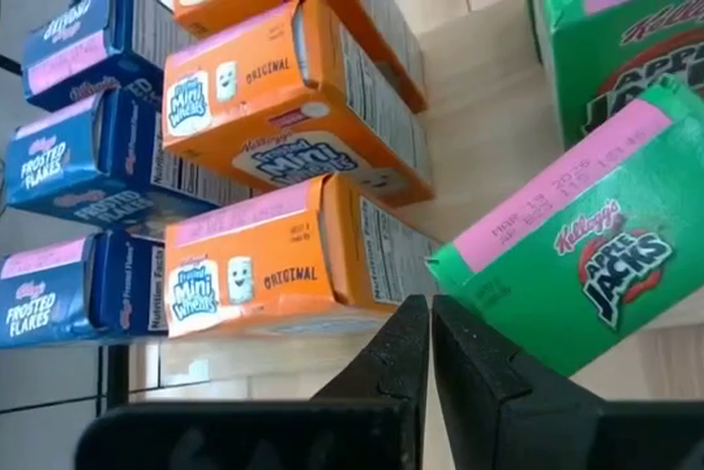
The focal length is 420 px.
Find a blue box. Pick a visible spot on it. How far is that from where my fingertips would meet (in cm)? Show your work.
Where the fingertips would meet: pixel (430, 313), depth ≈ 11.0 cm
Blue box: pixel (76, 291), depth ≈ 16.0 cm
Ahead = object depth − fingertip depth = 16.0 − 11.0 = 5.0 cm
Right of the fingertips ≈ -13.1 cm
Down from the fingertips ≈ 0.1 cm
Straight-line distance = √(ahead² + right² + down²) = √(5.0² + (-13.1)² + 0.1²) = 14.0 cm
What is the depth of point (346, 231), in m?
0.126
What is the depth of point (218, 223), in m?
0.138
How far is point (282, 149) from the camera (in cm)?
17.1
